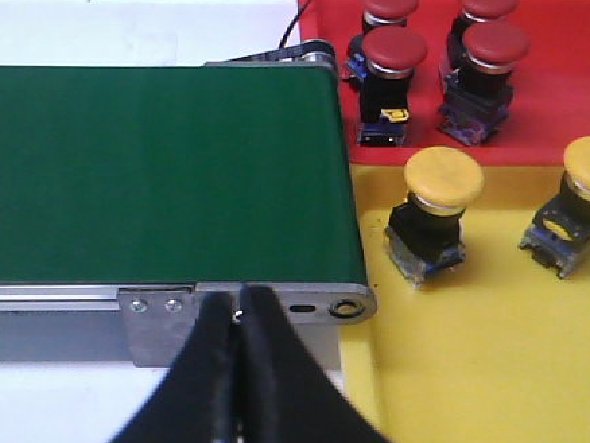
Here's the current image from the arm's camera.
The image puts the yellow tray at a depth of 13 in.
